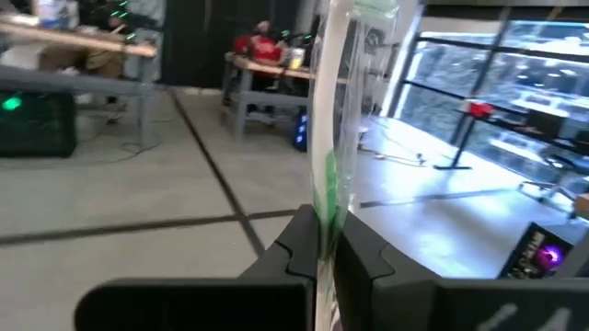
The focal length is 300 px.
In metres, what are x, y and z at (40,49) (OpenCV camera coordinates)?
(-1.894, -0.877, 2.214)

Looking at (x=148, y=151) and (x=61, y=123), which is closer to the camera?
(x=61, y=123)

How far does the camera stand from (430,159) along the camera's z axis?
4115 millimetres

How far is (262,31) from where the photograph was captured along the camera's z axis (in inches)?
134.72

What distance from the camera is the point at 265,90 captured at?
3112 mm

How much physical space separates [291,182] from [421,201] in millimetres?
1269

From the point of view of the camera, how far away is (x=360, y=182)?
292.7 cm

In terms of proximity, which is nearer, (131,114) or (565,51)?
(131,114)

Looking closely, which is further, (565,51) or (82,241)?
(565,51)

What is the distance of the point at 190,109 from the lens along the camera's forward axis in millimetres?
3882

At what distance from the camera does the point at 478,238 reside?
242.9 centimetres

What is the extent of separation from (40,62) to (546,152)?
5.168 meters

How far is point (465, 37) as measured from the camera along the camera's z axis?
443.8 cm

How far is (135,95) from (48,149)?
0.723 m

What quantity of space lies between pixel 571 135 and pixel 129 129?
4.257 metres

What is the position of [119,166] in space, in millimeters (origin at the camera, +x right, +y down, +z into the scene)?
(-1300, -1, 2208)

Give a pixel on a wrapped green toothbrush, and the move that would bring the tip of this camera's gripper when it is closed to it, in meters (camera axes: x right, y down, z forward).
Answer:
[329,138], offset (0.000, -0.027, -0.020)

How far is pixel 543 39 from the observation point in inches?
147.57
